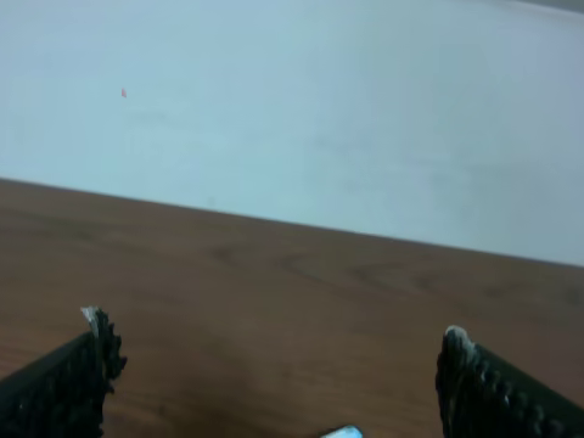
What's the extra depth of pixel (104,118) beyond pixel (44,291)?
11.7 centimeters
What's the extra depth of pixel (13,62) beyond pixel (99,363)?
42.8 centimeters
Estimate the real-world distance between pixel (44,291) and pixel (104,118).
25.6 centimeters
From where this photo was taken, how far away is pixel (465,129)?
56.8 centimeters
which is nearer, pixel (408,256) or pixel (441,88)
pixel (441,88)
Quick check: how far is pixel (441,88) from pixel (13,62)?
57.9 centimeters
